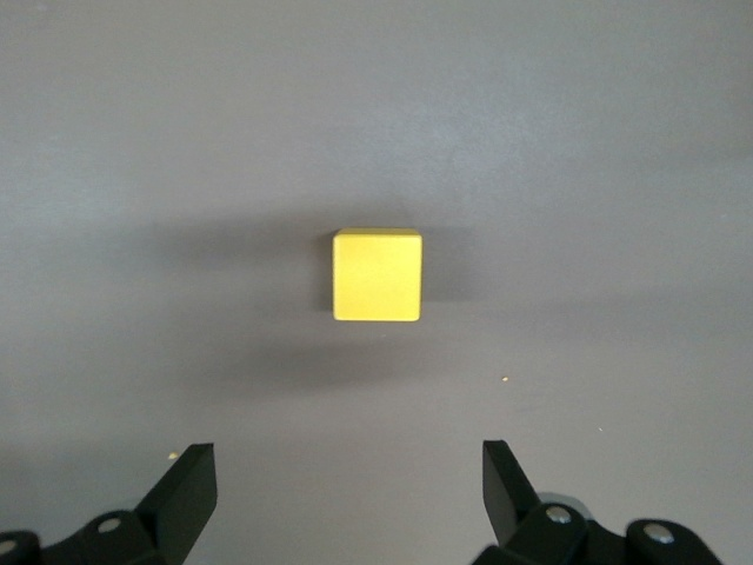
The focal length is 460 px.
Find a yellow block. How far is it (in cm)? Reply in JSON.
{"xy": [374, 259], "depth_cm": 25.6}
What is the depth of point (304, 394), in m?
0.321
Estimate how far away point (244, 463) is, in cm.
33.2
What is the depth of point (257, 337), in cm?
31.3
